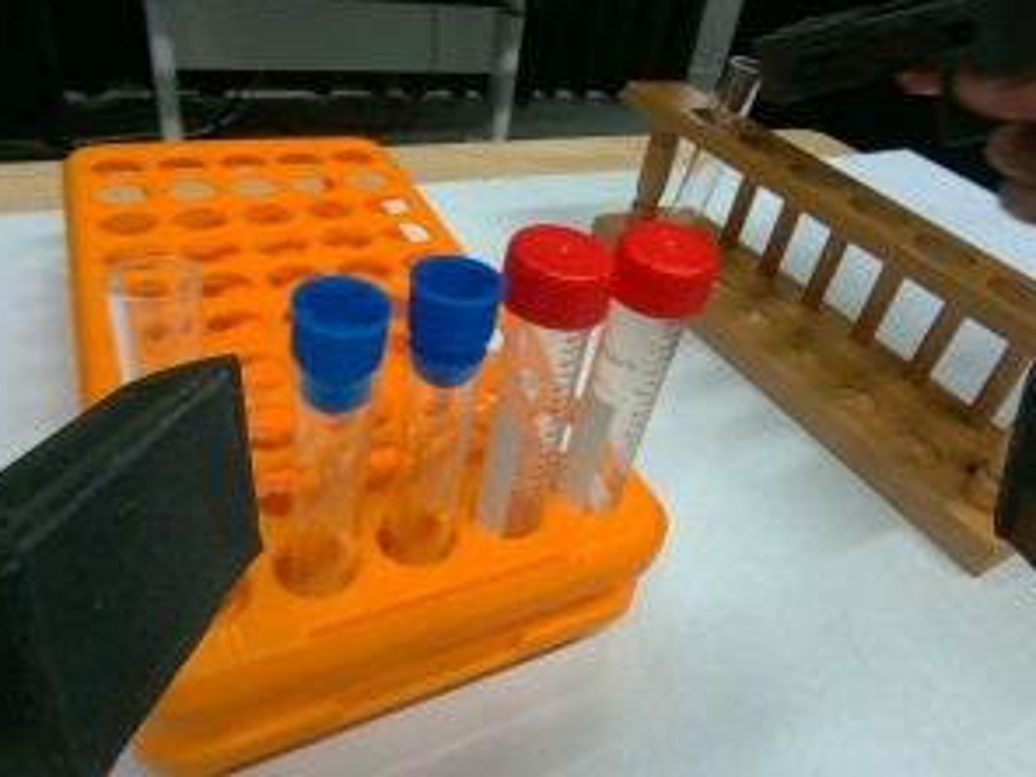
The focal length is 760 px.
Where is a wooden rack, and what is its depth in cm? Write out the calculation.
Position in the image: (915, 435)
Edge pixels: (796, 416), (911, 212)
Size in the image = √((911 − 796)² + (416 − 212)²) = 234 px
Physical size ≈ 8.9 cm
Depth = focal length × physical size ÷ size in the image = 760 × 8.9 ÷ 234 = 28.9 cm
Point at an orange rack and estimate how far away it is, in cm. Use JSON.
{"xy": [292, 208], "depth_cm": 28.2}
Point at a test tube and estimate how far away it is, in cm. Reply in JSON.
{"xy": [663, 253], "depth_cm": 14.8}
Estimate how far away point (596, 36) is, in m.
2.456
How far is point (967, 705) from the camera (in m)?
0.218
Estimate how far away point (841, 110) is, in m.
1.338
